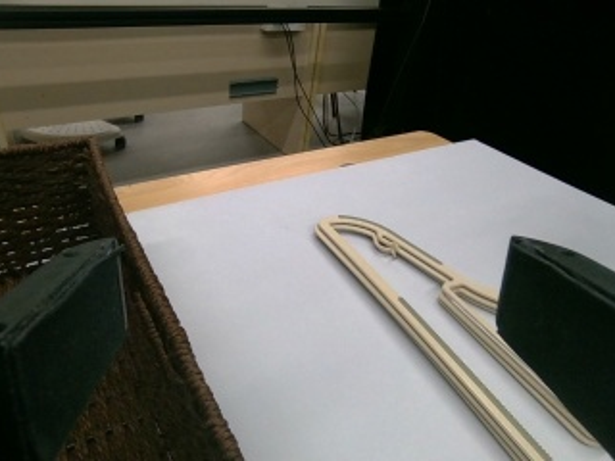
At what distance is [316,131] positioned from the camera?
1924mm

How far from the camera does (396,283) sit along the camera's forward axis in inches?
16.23

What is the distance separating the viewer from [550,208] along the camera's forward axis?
57.8 centimetres

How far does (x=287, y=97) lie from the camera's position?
1.725 m

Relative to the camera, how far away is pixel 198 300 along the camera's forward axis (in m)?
0.358

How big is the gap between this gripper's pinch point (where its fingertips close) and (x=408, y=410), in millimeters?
233

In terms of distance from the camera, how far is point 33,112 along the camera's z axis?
122.3 cm

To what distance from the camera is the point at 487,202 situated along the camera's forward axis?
1.874ft

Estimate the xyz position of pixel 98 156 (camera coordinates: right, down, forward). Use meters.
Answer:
(-0.158, -0.056, 0.301)

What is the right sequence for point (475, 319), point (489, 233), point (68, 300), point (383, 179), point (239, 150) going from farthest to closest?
point (239, 150) → point (383, 179) → point (489, 233) → point (475, 319) → point (68, 300)

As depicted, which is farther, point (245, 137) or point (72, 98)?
point (245, 137)

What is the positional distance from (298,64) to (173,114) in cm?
90.9

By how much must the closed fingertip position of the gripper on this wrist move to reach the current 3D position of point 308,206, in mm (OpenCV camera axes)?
(1, -36, 393)

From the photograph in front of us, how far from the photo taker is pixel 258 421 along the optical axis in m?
0.275

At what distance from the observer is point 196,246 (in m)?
0.416

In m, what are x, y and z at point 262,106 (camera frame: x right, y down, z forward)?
(-0.228, -0.615, 2.058)

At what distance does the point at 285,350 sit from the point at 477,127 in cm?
119.7

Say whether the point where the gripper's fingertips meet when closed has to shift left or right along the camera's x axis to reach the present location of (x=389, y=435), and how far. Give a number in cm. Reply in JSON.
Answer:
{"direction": "right", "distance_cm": 5.5}

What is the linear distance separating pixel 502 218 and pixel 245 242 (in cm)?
32.6

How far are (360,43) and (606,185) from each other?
1.115 metres

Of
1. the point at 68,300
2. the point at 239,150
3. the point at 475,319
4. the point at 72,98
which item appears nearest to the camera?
the point at 68,300

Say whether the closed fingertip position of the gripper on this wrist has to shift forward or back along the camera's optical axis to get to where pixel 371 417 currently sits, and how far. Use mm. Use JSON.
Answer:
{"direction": "forward", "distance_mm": 178}

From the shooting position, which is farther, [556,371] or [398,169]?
[398,169]

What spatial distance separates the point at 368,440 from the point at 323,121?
1.829 meters

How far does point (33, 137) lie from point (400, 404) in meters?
1.878

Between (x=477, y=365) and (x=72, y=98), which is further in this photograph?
(x=72, y=98)

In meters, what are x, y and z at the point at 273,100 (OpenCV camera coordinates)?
(-0.162, -0.611, 1.957)
